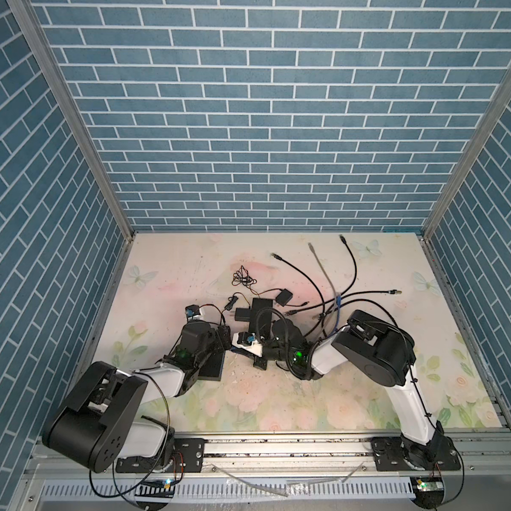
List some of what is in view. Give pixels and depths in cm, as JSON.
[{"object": "aluminium front rail", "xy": [201, 456], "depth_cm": 74.6}, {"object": "black power adapter", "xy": [285, 295], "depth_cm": 104.0}, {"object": "black short ethernet cable", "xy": [275, 256], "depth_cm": 116.1}]
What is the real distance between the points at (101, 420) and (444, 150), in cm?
114.3
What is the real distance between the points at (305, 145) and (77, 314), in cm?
87.2
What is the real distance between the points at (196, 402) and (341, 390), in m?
0.39
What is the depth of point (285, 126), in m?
0.94
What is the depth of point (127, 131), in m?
0.96
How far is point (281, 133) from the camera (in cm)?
96.6
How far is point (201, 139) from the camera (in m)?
0.98
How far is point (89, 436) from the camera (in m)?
0.42
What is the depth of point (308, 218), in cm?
124.0
